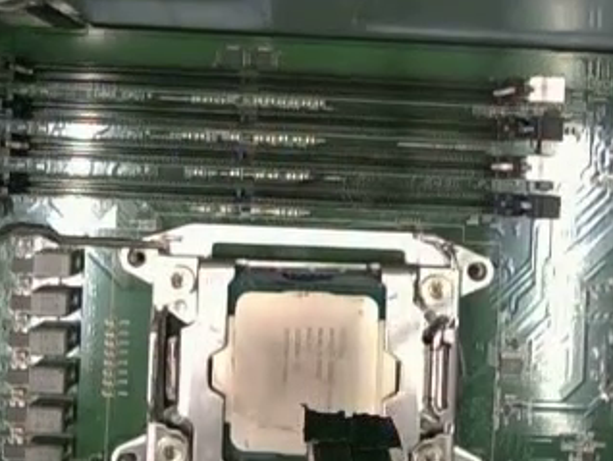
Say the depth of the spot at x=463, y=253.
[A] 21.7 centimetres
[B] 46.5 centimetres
A

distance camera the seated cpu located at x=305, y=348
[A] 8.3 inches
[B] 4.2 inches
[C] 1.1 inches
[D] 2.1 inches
A

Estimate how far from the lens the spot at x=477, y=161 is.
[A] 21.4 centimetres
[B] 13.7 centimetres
A

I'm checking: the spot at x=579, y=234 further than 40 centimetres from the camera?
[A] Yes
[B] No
B

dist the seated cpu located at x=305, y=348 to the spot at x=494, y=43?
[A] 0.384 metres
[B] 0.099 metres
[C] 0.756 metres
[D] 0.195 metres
B

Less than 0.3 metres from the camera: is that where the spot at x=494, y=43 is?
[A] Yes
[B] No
A

